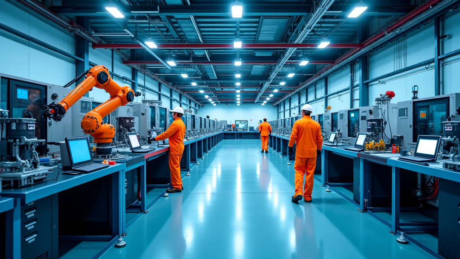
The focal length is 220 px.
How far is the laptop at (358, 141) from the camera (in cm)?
330.3
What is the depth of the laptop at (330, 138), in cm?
425.0
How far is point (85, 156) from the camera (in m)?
1.86
